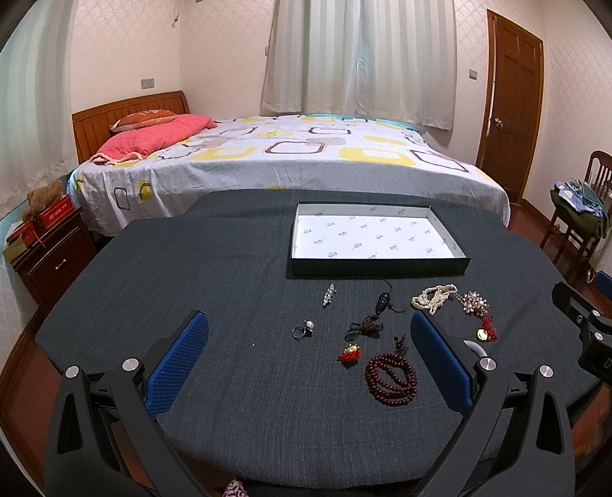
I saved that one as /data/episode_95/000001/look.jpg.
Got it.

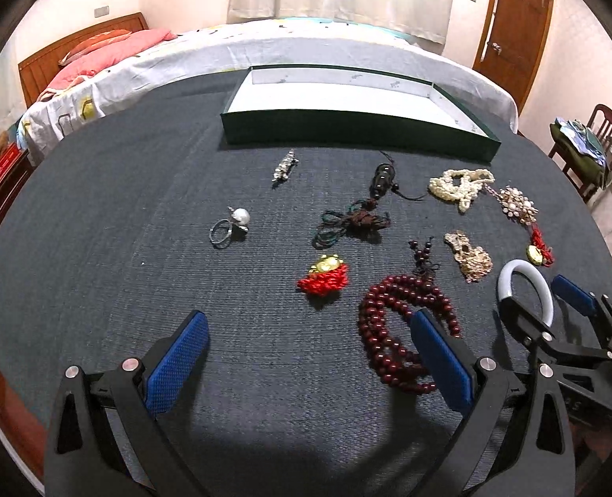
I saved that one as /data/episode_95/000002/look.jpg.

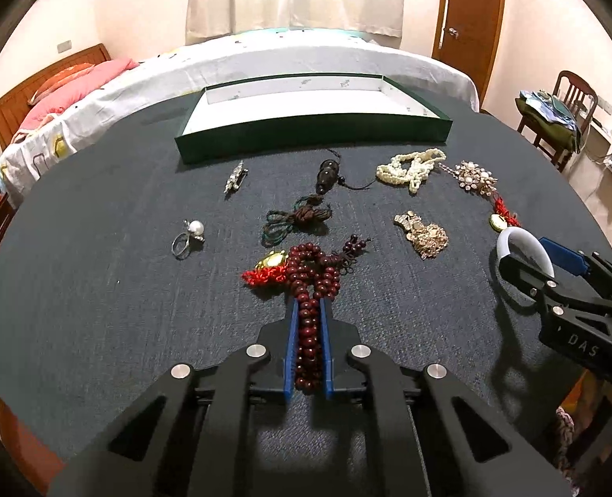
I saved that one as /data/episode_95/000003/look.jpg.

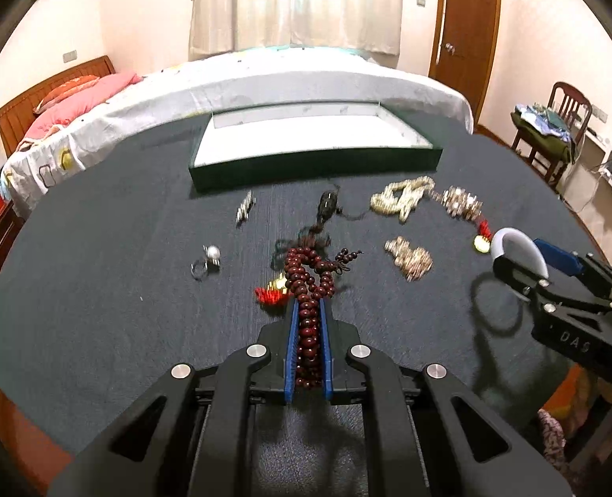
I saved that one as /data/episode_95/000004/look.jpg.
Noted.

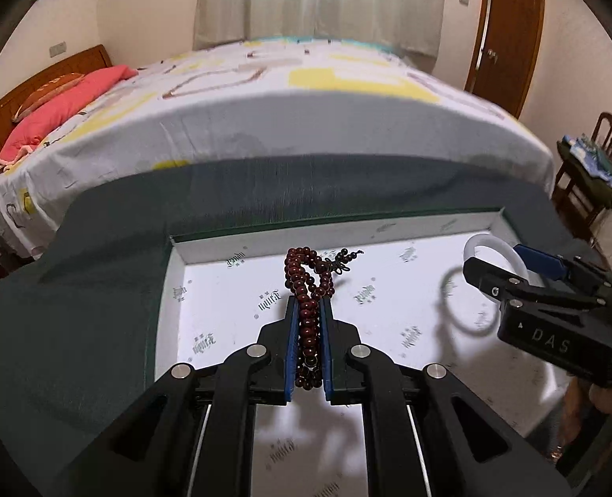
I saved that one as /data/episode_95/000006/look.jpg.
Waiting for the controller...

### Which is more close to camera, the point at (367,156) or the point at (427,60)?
the point at (367,156)

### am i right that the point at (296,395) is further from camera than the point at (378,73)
no

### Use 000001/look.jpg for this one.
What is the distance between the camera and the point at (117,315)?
approx. 1 foot

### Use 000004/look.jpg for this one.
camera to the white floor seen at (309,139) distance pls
approx. 1 foot

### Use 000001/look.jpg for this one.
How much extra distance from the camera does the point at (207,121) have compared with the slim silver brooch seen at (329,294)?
approx. 4 feet

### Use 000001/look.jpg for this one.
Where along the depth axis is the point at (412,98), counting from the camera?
approx. 5 feet

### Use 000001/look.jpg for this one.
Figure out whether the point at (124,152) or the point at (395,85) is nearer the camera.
the point at (124,152)

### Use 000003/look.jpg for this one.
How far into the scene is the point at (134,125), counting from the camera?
approx. 1 foot

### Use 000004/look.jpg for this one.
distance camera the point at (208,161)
approx. 1 foot

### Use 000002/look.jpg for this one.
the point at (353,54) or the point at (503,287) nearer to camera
the point at (503,287)

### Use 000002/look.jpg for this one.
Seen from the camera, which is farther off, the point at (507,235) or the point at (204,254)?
the point at (507,235)

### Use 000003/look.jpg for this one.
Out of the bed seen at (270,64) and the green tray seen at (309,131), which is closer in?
the green tray

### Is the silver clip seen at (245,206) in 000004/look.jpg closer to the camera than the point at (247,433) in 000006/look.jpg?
no

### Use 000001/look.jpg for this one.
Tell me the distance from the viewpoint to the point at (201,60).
approx. 5 feet

